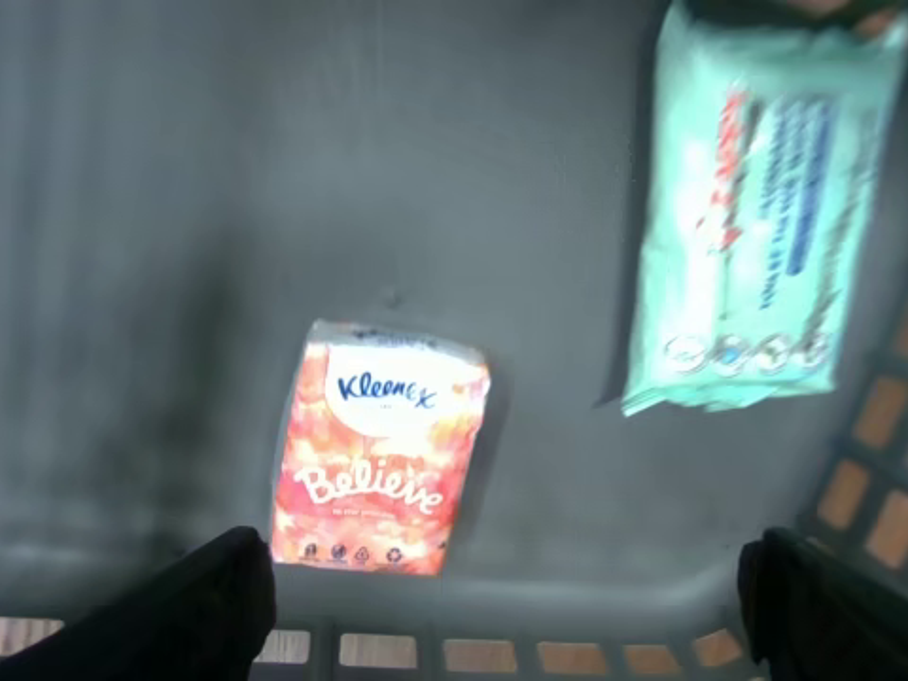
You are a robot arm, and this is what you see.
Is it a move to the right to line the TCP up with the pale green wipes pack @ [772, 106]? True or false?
true
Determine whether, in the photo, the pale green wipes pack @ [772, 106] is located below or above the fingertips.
The pale green wipes pack @ [772, 106] appears above the fingertips in the photo.
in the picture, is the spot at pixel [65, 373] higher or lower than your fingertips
The spot at pixel [65, 373] is higher in the picture.
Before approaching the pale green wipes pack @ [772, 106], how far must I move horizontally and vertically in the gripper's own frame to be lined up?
Move the gripper 0.074 metres right and 0.056 metres up.
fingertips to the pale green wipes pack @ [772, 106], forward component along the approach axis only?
Estimated 0.116 metres.
